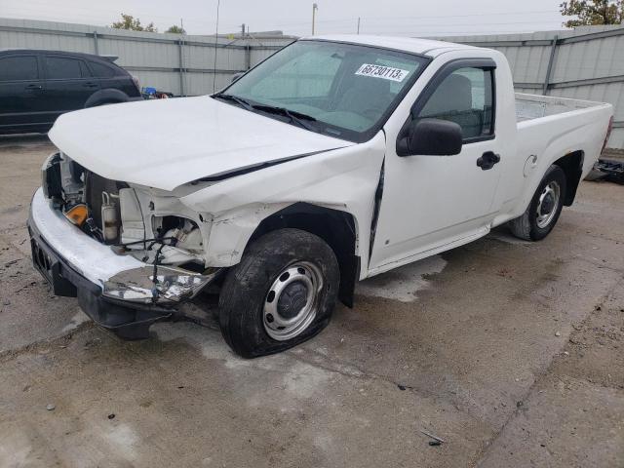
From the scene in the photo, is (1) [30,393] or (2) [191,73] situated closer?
(1) [30,393]

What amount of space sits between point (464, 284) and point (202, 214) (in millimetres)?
2732

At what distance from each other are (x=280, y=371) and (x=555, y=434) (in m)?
1.52

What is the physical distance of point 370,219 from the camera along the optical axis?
3.50 meters

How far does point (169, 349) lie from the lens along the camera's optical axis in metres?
3.44

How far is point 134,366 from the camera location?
10.7 ft

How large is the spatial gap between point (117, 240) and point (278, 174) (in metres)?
0.97

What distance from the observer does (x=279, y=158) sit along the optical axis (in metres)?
2.97

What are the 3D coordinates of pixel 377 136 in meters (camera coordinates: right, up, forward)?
(0.40, 0.60, 3.41)

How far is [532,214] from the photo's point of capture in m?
5.66

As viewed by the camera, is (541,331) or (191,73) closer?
(541,331)

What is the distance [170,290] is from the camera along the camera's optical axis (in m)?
2.79

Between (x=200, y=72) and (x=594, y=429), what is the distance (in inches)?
618

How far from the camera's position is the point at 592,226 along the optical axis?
6566mm

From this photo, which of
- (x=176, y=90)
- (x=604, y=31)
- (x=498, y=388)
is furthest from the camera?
(x=176, y=90)

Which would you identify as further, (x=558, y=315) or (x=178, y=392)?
(x=558, y=315)

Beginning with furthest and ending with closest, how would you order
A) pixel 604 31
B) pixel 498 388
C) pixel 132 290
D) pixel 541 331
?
pixel 604 31 → pixel 541 331 → pixel 498 388 → pixel 132 290

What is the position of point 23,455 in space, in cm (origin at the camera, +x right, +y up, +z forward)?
(-131, -101, 253)

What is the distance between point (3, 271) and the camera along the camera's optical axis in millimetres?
4344

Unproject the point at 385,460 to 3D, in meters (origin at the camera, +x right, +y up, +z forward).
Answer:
(0.35, -1.08, 2.64)

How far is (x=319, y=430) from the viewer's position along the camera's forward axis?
9.22 ft

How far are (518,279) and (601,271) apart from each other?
899mm

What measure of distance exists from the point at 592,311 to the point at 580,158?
2189 millimetres
